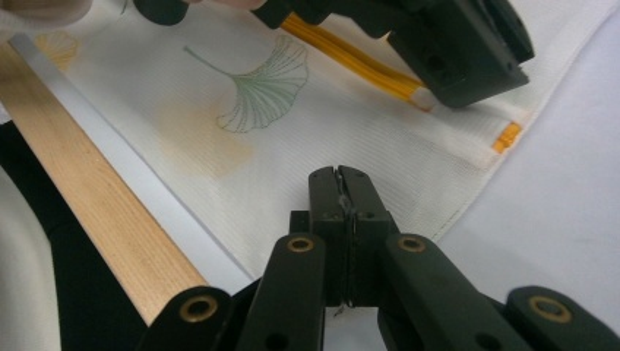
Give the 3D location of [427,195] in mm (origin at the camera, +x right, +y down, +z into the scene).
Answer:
(39, 7, 106)

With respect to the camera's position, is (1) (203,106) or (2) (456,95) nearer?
(2) (456,95)

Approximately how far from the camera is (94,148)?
0.175 m

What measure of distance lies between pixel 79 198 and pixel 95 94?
0.054m

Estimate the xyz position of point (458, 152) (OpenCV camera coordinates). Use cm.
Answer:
(5.1, -0.8, 10.8)

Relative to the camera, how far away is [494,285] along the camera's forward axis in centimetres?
9.3

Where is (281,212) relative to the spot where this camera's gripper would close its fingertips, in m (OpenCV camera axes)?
(-0.019, 0.007, 0.003)

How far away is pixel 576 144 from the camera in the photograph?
10.5 cm

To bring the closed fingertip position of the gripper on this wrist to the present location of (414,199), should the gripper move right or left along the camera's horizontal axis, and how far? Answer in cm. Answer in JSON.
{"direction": "right", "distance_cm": 2.6}

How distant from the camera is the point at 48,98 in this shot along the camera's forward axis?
0.199m

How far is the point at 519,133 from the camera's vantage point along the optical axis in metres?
0.108

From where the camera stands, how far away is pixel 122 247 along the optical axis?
5.77 inches

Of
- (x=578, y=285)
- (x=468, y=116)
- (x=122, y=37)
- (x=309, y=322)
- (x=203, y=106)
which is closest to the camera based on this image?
(x=309, y=322)

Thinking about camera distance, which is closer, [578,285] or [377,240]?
[377,240]

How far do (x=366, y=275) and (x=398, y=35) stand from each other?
68mm

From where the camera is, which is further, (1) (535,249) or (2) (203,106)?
(2) (203,106)

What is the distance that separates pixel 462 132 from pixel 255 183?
7.7 centimetres

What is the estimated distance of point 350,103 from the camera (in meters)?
0.126

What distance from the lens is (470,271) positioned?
95 millimetres

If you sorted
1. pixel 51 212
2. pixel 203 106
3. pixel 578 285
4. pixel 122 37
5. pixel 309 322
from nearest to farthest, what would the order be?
pixel 309 322 → pixel 578 285 → pixel 203 106 → pixel 122 37 → pixel 51 212

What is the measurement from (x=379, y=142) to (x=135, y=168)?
105 millimetres

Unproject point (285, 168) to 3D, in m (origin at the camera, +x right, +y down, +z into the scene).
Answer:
(-0.009, -0.002, 0.121)

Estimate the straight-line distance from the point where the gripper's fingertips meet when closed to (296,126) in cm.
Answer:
3.3

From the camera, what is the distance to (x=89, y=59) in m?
0.171

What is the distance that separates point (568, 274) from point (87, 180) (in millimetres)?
209

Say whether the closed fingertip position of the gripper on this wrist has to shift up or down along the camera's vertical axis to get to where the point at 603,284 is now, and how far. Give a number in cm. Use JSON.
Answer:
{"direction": "down", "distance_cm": 2.4}
